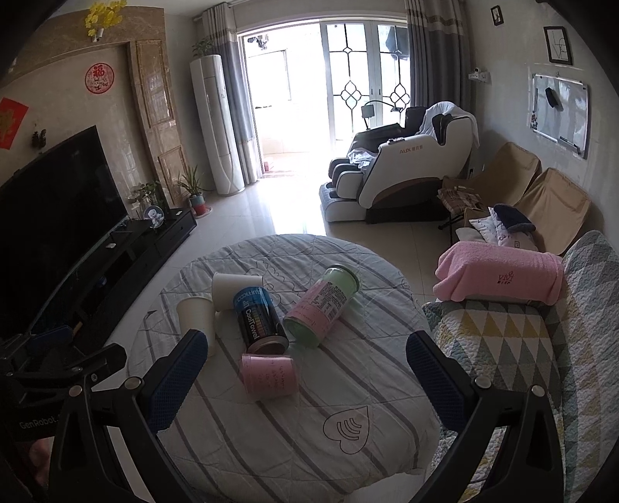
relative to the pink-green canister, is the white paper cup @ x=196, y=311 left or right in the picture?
left

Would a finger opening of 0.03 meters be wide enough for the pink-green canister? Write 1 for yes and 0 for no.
0

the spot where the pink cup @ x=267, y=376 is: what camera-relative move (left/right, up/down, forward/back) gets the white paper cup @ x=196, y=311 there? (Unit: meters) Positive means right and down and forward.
[+0.129, +0.063, -0.082]

